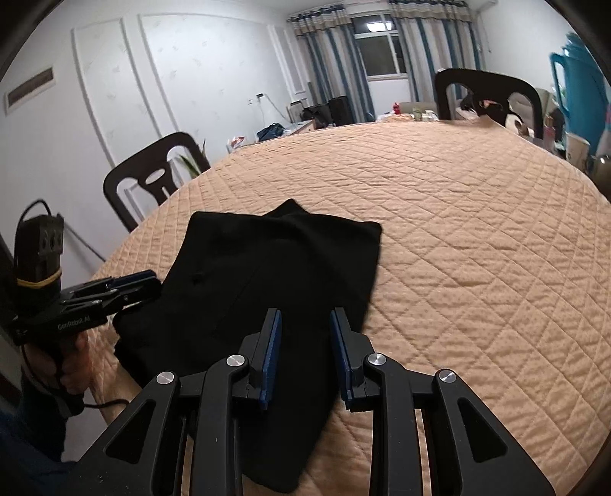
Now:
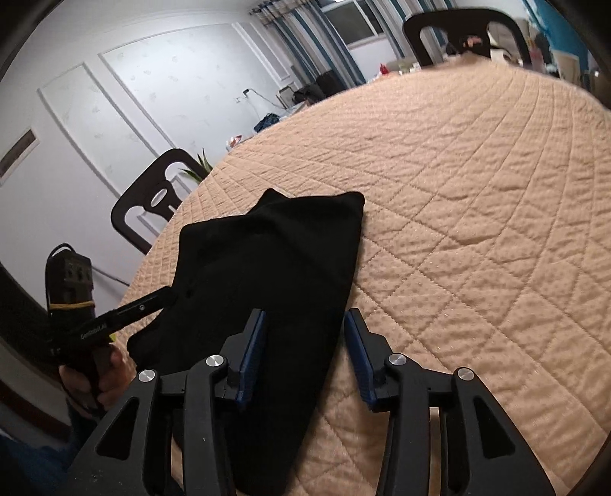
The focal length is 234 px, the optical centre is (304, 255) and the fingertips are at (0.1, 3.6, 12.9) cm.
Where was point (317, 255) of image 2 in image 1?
[341, 269]
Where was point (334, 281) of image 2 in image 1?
[357, 296]
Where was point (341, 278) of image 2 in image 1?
[362, 295]
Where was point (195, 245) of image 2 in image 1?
[207, 234]
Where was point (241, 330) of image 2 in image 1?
[259, 329]
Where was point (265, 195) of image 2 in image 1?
[286, 204]
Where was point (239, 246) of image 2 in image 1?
[261, 245]
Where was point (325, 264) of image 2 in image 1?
[349, 280]
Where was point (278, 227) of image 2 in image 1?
[306, 237]
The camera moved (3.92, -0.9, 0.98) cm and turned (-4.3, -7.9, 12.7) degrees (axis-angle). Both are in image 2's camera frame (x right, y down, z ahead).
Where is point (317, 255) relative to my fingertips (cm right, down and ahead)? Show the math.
Same point in image 1: (341, 269)
Lens distortion: small
Corrected for the turn = (341, 269) rotated by (4.3, 7.9, -12.7) degrees = (375, 239)
Shift in x = 375 - 317 = 58 px
Pixels from centre = 375 - 304 = 71 px
Depth = (focal length * move right - pixels from centre * move ahead) / shift = (234 * 3.92 - 71 * 0.98) / 58 = (917.28 - 69.58) / 58 = 847.7 / 58 = 14.6 cm
Right of the camera = (x - centre x) * depth / focal length = (317 - 304) * 14.6 / 234 = 0.8 cm
Down from the camera = (y - centre y) * depth / focal length = (255 - 255) * 14.6 / 234 = 0.0 cm
Offset = (right, down, depth) - fingertips = (0.8, 0.0, 14.6) - (0.1, 3.6, 12.9) = (0.7, -3.6, 1.7) cm
Between the fingers? no
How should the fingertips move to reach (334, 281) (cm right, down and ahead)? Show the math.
Same point in image 1: (357, 296)
Lens distortion: small
Corrected for the turn = (357, 296) rotated by (4.3, 7.9, -12.7) degrees = (398, 263)
Shift in x = 398 - 334 = 64 px
Pixels from centre = 398 - 304 = 94 px
Depth = (focal length * move right - pixels from centre * move ahead) / shift = (234 * 3.92 - 94 * 0.98) / 64 = (917.28 - 92.12) / 64 = 825.16 / 64 = 12.9 cm
Right of the camera = (x - centre x) * depth / focal length = (334 - 304) * 12.9 / 234 = 1.7 cm
Down from the camera = (y - centre y) * depth / focal length = (281 - 255) * 12.9 / 234 = 1.4 cm
Offset = (right, down, depth) - fingertips = (1.7, 1.4, 12.9) - (0.1, 3.6, 12.9) = (1.6, -2.2, 0.0) cm
Between the fingers? no
